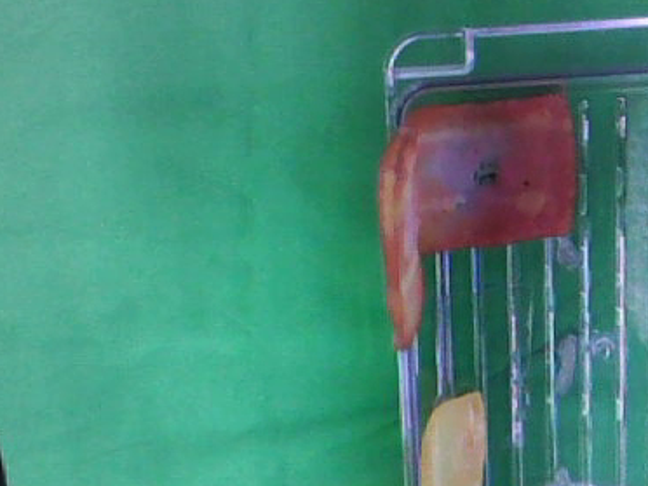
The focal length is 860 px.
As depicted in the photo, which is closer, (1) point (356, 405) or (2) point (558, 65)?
(2) point (558, 65)

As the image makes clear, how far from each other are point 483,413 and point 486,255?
51mm

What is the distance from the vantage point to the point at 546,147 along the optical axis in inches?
9.93

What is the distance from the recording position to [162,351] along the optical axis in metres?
0.270

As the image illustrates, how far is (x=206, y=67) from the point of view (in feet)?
0.833

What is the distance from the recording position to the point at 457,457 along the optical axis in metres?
0.265

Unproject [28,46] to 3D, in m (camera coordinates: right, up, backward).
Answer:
(-0.085, 0.057, -0.253)

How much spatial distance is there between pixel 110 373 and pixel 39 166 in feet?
0.220

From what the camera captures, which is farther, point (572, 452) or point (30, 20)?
point (572, 452)

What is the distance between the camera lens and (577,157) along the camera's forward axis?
256 mm

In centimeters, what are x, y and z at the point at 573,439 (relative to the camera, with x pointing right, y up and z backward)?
(8.1, -6.3, -27.5)

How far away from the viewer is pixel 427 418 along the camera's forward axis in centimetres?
27.1

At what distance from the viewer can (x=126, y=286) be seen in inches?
10.47

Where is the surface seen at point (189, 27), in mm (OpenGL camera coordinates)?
(-39, 62, -252)

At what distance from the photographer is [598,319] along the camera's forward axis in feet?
0.877

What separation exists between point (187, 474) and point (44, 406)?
0.163ft

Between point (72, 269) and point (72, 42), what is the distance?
67 mm

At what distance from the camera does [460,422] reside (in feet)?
0.868

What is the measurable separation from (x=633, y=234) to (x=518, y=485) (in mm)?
89
